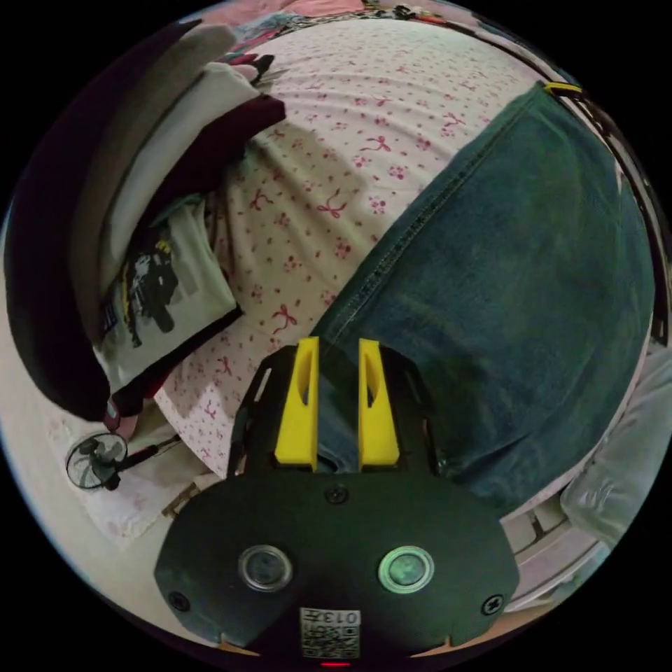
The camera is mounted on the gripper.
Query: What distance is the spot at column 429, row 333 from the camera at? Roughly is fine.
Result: 19 centimetres.
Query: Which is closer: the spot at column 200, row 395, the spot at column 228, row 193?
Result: The spot at column 228, row 193.
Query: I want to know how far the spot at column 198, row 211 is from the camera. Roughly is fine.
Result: 16 centimetres.
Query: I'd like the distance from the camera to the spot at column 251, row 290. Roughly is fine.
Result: 23 centimetres.
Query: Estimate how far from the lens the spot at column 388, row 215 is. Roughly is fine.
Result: 18 centimetres.
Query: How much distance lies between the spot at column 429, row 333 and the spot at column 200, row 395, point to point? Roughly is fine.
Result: 36 centimetres.
